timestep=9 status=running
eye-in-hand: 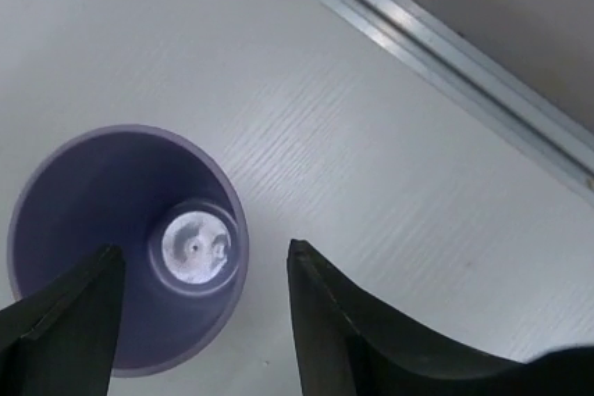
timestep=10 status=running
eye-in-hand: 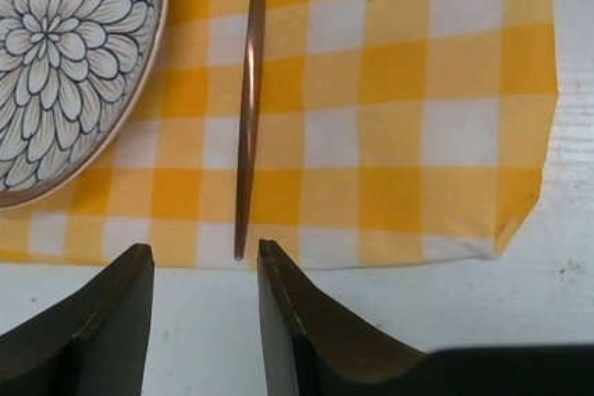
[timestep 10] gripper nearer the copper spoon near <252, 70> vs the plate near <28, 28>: The copper spoon
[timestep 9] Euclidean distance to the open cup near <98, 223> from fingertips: 0.107 metres
